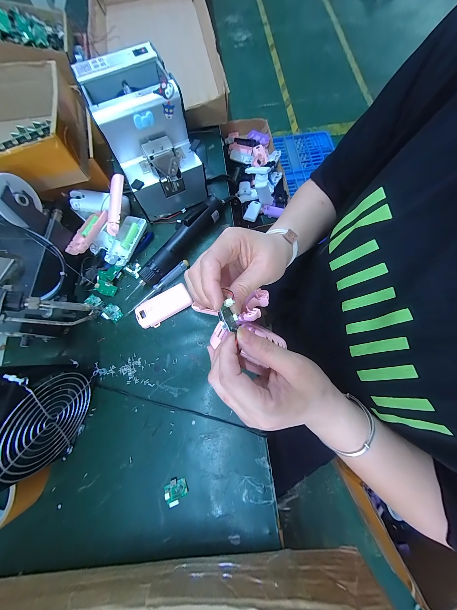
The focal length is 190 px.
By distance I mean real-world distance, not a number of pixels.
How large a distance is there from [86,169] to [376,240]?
0.460 m

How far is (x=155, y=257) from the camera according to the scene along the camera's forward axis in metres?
0.329

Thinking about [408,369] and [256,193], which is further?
[256,193]

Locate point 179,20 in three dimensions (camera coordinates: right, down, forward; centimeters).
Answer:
(-15.1, -87.9, 60.1)

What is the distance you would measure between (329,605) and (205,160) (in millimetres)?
678

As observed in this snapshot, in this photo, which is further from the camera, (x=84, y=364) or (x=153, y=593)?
(x=84, y=364)

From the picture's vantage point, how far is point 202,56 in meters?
0.707

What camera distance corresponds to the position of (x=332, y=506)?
0.819 m

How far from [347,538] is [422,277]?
44.04 inches

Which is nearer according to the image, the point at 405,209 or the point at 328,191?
the point at 405,209

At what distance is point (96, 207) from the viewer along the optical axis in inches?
13.99

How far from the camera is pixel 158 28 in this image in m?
0.611

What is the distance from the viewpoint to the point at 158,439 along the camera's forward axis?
28.8cm

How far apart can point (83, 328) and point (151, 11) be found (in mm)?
938

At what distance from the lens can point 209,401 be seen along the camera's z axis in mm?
300

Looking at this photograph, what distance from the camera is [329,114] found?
55.27 inches

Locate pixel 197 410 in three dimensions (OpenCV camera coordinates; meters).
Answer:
(-0.048, 0.161, 0.297)

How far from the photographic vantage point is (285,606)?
197mm

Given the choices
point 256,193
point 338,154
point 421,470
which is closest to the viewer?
point 421,470

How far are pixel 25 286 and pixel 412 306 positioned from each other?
46.7cm

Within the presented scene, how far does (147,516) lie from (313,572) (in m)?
0.213

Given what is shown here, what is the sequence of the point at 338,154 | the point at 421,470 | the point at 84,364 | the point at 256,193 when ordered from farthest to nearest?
1. the point at 256,193
2. the point at 84,364
3. the point at 338,154
4. the point at 421,470

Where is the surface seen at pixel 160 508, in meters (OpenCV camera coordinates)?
(-0.094, 0.280, 0.268)
